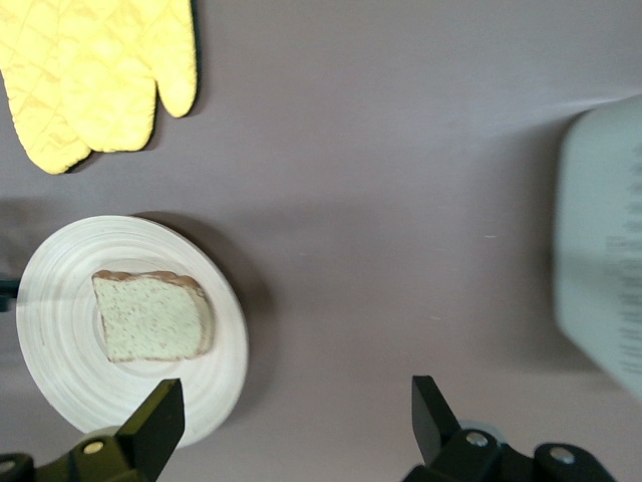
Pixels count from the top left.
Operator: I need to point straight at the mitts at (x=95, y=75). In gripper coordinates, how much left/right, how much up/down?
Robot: It's 0.234 m to the left and 0.210 m up in the gripper's frame.
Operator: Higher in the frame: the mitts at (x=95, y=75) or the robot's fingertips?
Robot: The mitts at (x=95, y=75) is higher in the frame.
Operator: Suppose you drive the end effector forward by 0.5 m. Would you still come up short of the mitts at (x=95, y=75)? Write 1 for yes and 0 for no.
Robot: 0
